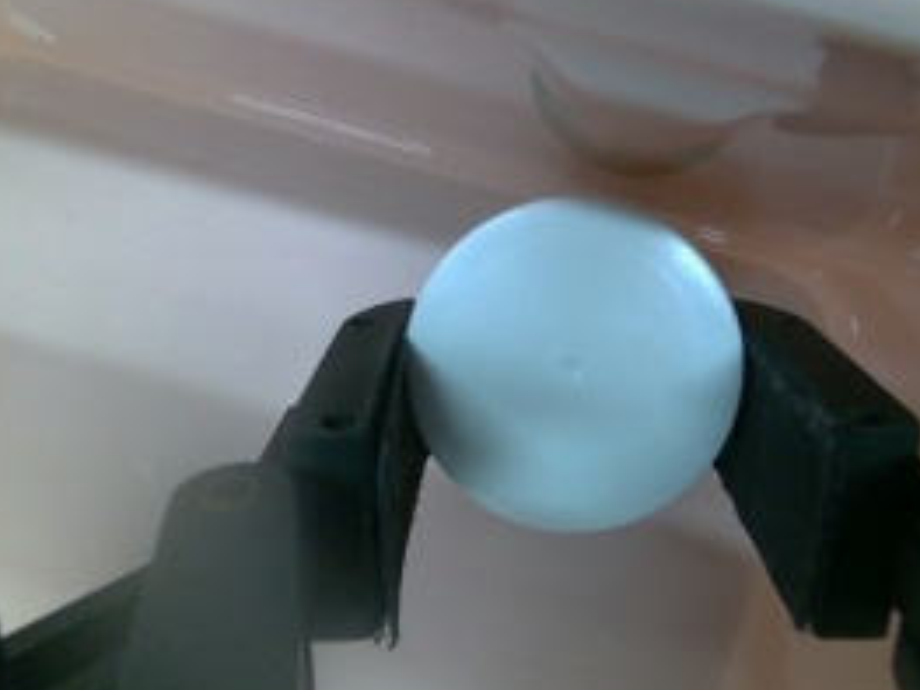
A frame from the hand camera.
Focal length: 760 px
> Estimate the pale blue ball at [571, 369]'s real width, not how big it looks in the image.
4.0 cm
> From the camera, how far is the pale blue ball at [571, 369]?
8.9 cm
